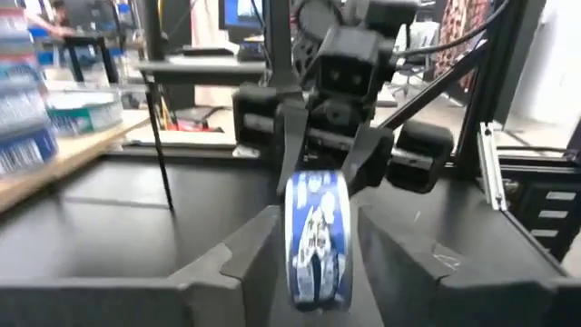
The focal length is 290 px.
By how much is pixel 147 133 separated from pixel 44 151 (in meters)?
0.474

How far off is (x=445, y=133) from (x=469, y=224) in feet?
0.822

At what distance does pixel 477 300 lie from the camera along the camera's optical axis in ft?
0.154

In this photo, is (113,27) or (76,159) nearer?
(76,159)

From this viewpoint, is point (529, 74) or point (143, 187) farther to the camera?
point (529, 74)

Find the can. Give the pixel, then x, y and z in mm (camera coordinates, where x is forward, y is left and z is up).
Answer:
(317, 238), at (106, -9, -26)

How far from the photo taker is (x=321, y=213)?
0.364 feet

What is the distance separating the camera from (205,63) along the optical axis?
91.8 cm

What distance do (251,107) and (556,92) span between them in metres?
4.259

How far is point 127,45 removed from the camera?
4122 mm

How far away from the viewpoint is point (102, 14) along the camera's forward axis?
3474 mm

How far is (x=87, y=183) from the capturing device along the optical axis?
1.698ft

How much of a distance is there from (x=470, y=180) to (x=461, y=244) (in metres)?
0.205

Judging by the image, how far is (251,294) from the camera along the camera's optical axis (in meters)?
0.063

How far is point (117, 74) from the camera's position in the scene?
4.171 m

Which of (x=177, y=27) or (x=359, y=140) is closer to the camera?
(x=359, y=140)

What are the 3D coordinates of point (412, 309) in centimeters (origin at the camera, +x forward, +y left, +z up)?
(6.7, -2.8, -3.3)

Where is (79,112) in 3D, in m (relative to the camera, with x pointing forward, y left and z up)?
(0.301, 0.221, 0.056)
